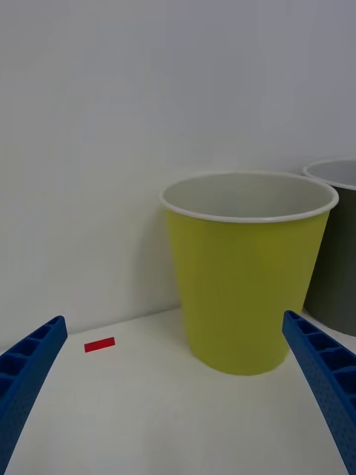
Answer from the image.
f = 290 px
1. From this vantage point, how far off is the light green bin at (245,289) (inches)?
12.4 inches
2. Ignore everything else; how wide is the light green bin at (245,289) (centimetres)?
17.7 centimetres
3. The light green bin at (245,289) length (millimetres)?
285 millimetres
